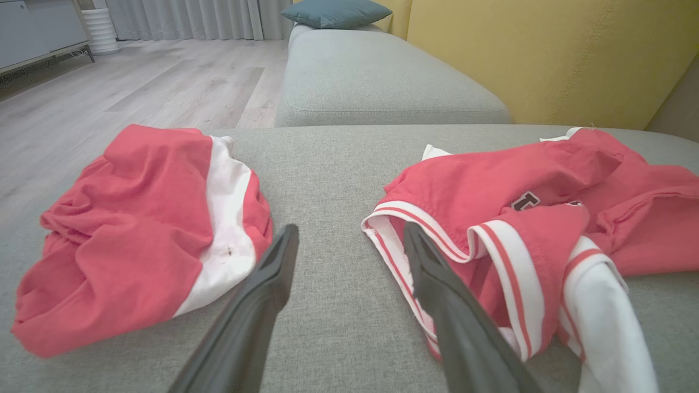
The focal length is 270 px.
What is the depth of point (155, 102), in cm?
145.3
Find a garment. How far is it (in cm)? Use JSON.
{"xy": [107, 271], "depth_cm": 13.8}
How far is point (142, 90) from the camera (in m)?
1.596
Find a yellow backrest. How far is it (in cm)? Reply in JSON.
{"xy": [581, 60], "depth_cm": 51.2}
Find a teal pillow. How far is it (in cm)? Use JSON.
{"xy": [324, 14], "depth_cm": 137.1}
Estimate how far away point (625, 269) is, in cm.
18.6
